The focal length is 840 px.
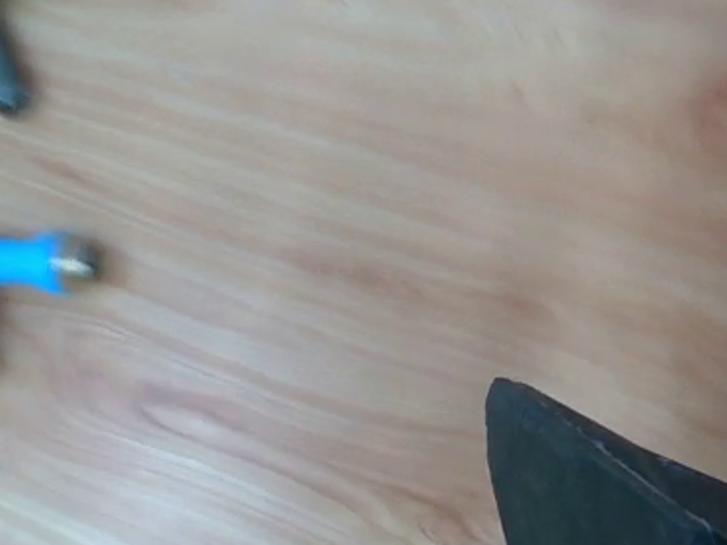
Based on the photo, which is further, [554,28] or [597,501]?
[554,28]

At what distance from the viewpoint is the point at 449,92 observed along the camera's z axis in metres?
0.36

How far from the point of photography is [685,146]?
347mm

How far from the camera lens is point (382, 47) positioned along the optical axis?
14.55 inches

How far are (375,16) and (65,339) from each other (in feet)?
0.65

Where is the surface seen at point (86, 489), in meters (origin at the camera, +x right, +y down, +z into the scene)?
(-0.121, 0.095, 0.349)

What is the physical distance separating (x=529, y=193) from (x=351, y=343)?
94mm

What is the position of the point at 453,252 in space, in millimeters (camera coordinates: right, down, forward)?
(35, -8, 350)

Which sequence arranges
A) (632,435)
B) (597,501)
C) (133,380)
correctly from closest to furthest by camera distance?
(597,501)
(632,435)
(133,380)

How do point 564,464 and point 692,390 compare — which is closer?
point 564,464

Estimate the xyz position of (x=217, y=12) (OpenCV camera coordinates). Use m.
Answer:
(-0.068, -0.119, 0.382)

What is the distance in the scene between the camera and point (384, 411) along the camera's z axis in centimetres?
34.2

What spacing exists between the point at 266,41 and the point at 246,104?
0.098ft

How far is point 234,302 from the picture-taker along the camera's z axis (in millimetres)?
357

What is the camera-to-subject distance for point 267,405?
13.67 inches

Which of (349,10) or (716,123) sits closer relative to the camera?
(716,123)

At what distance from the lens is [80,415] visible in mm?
355

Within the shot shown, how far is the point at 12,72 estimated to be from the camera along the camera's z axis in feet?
1.22

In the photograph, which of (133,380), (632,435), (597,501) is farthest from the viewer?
(133,380)

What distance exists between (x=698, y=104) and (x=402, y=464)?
0.600 ft

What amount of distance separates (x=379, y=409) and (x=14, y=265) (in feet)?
0.55

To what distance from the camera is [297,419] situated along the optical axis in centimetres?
34.5
